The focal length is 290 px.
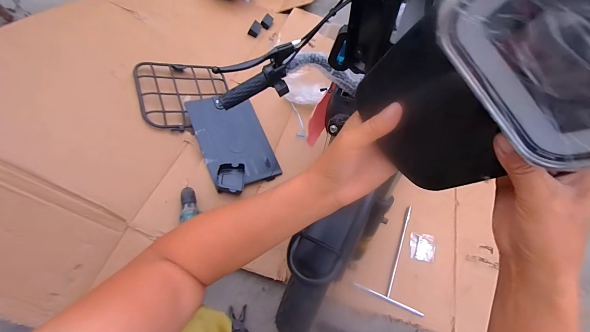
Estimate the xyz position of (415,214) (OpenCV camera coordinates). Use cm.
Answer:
(36.4, 14.7, 88.5)

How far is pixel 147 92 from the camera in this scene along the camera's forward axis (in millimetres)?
920

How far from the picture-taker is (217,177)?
2.864ft

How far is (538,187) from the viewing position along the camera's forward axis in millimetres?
215

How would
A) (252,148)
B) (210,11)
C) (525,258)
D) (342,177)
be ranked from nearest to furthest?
(525,258)
(342,177)
(252,148)
(210,11)

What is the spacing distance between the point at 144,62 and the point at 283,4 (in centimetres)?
90.8

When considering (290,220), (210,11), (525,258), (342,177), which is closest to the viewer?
(525,258)

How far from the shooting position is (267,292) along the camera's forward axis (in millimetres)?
784

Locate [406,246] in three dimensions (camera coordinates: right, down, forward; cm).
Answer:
(32.3, 23.4, 84.7)

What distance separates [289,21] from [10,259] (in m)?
1.287

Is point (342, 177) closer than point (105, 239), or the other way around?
point (342, 177)

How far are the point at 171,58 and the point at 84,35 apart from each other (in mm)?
261

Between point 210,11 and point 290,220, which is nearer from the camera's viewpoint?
point 290,220

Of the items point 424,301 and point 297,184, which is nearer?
point 297,184

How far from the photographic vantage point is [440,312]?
74.9 centimetres

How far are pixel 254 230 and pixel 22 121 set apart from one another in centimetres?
75.8

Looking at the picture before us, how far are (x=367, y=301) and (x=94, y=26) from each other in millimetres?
1145

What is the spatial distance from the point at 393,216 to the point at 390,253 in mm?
114

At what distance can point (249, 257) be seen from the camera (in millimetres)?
354

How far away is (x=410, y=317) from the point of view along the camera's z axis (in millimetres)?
748

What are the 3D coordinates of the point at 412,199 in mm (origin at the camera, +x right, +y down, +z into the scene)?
(361, 104, 896)

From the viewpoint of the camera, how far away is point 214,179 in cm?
86.8

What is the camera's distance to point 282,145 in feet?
3.355
